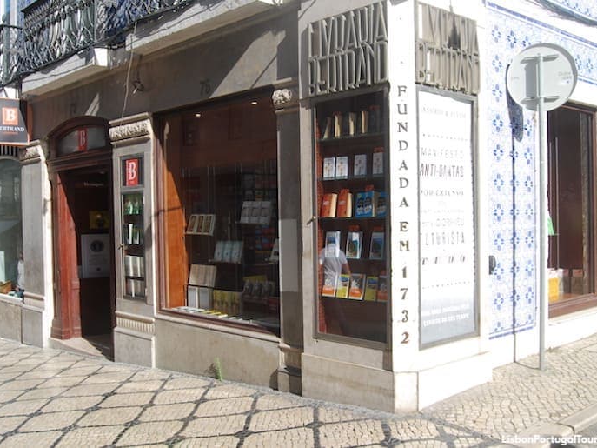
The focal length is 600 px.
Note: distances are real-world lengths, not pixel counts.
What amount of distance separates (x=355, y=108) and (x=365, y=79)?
1.15ft

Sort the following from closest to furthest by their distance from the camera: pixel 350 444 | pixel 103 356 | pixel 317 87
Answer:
1. pixel 350 444
2. pixel 317 87
3. pixel 103 356

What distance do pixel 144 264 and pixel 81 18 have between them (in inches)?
149

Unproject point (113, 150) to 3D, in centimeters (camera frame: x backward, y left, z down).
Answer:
(-835, 256, -102)

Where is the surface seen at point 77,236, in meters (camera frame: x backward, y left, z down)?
(-9.92, 3.62, 0.20)

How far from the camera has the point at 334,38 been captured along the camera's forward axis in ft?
17.8

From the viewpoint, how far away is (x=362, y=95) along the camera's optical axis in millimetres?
5379

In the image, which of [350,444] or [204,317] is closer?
[350,444]

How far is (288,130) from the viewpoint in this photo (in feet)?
19.9

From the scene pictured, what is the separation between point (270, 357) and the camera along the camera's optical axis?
622 cm

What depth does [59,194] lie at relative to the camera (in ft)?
31.8

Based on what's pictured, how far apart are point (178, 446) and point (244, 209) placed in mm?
3016

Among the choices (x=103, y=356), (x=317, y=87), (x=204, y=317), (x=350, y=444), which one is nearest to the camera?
(x=350, y=444)

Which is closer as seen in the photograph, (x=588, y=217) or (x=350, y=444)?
(x=350, y=444)

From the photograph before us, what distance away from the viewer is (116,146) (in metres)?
8.26

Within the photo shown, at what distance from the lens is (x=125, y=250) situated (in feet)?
27.2

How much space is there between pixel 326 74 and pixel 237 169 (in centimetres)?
199

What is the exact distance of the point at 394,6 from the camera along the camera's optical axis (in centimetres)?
508

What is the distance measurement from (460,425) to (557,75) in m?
3.47

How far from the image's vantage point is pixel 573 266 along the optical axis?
7.94m

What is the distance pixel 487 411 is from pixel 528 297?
2.08m

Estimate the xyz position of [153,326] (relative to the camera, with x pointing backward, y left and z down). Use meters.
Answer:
(-7.74, 1.86, 1.31)

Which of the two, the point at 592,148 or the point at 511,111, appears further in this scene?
the point at 592,148
